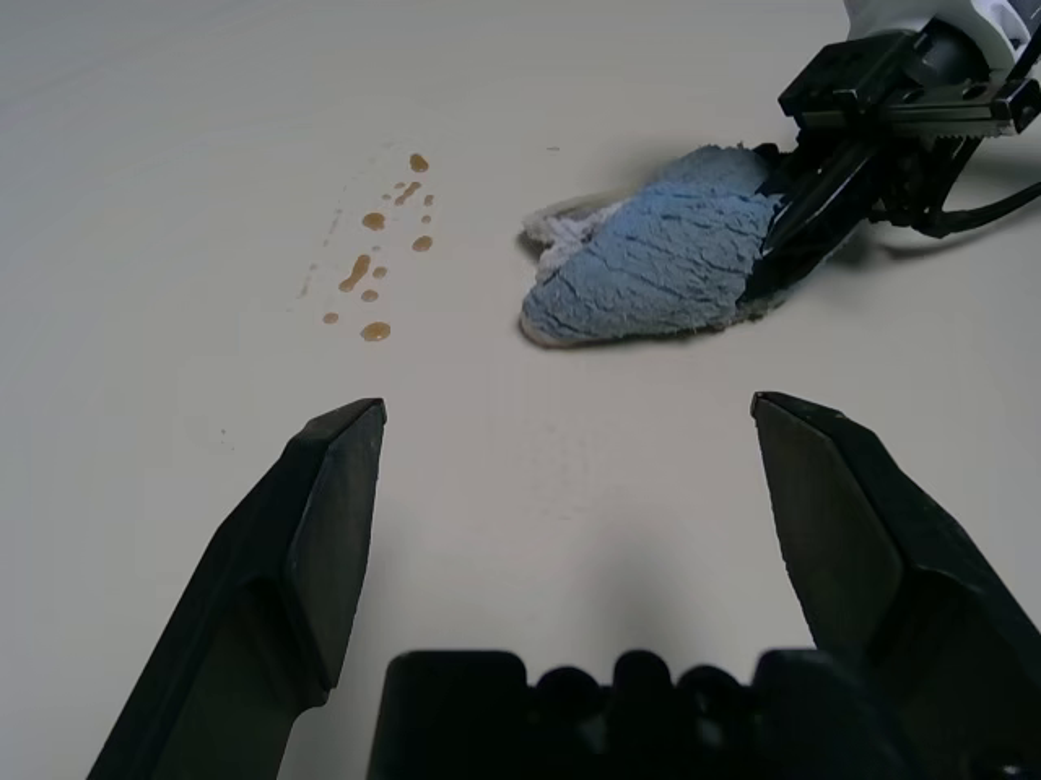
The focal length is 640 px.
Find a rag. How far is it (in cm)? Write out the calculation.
Position in the image: (653, 260)
Endpoints: (541, 256), (766, 232)
Size in pixels = √((766 − 541)² + (256 − 232)²) = 226 px
Physical size ≈ 8.2 cm
Distance = focal length × physical size / size in pixels = 640 × 8.2 / 226 = 23.2 cm
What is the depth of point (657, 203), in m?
0.235
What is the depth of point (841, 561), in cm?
9.0
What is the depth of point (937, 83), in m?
0.223
